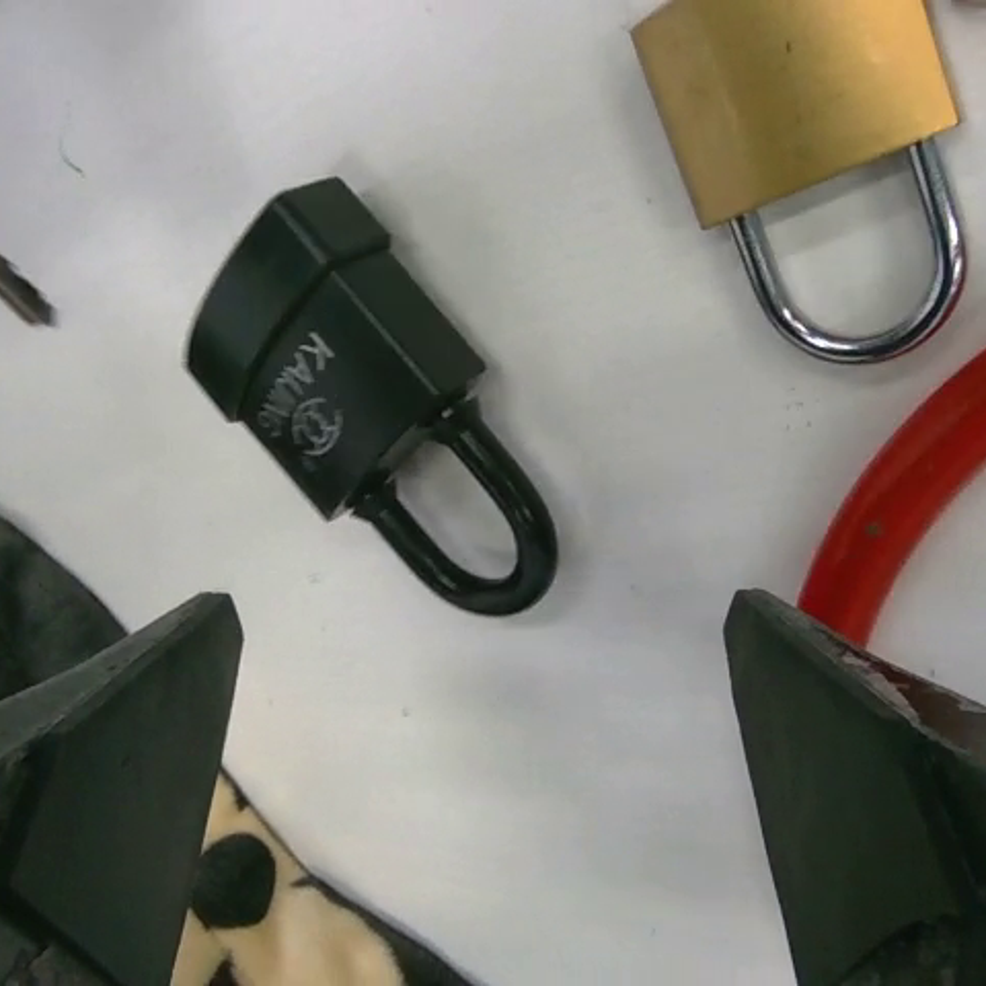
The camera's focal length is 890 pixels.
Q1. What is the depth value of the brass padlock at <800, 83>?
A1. 11.5 cm

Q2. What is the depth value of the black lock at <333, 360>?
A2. 16.3 cm

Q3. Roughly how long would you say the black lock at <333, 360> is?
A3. 8.8 cm

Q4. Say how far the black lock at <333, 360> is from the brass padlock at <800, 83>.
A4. 8.9 cm

